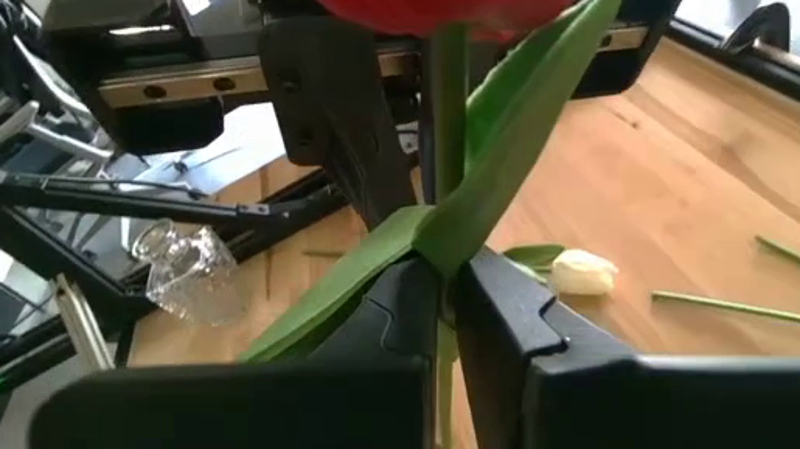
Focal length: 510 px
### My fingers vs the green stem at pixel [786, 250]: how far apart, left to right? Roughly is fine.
Centering the tool tip on the green stem at pixel [786, 250] calls for a sideways translation of 259 millimetres to the right.

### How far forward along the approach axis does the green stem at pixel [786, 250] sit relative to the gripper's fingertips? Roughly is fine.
The along-axis distance from the fingertips to the green stem at pixel [786, 250] works out to 220 millimetres.

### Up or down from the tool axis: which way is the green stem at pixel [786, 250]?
To aim directly at the green stem at pixel [786, 250], the end effector must shift, in its own frame, down.

